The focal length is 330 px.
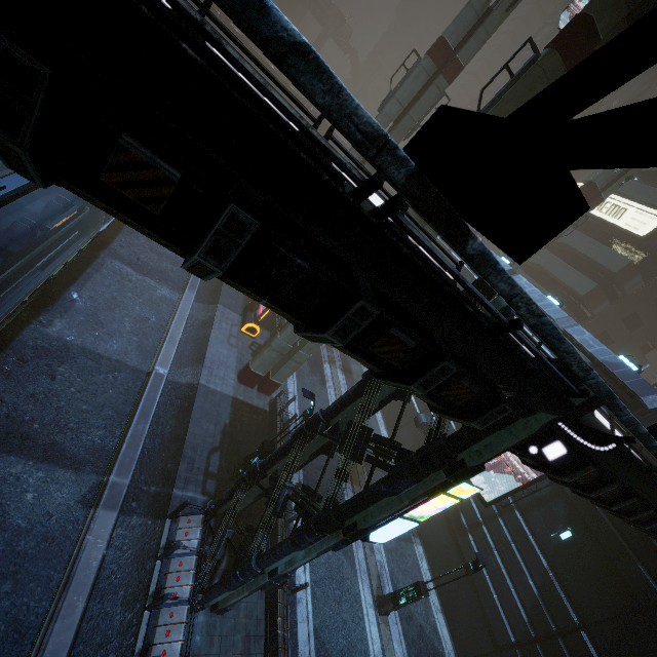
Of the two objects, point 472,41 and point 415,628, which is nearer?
point 415,628

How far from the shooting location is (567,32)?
1015 centimetres

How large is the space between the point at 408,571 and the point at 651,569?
9.83 meters

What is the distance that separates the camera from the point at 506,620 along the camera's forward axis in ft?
47.8

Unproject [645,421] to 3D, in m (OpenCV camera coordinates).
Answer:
(14.91, 4.37, 15.47)

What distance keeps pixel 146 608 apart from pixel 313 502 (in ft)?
17.7

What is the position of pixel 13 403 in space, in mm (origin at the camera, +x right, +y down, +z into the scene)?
(-10656, 2555, 11125)

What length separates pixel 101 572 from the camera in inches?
386

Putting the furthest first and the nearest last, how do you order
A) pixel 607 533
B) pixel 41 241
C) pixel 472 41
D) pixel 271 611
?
pixel 472 41
pixel 607 533
pixel 41 241
pixel 271 611

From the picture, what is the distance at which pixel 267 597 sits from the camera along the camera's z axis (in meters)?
11.3

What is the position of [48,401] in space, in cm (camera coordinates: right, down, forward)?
(-1011, 265, 1188)

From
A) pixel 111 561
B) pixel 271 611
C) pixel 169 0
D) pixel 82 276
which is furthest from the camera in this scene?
pixel 82 276

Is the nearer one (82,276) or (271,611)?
(271,611)

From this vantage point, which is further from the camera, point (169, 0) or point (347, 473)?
point (347, 473)

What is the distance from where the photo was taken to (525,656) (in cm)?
1355

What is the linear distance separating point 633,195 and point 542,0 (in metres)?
66.0

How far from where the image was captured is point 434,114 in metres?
1.58

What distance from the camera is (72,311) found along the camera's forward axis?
1488cm

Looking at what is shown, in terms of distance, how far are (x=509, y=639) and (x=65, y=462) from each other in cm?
1912

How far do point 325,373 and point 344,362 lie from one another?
3.57 meters

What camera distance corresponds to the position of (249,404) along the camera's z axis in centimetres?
1700

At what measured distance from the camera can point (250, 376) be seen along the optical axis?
679 inches

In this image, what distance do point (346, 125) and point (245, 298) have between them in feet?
76.1
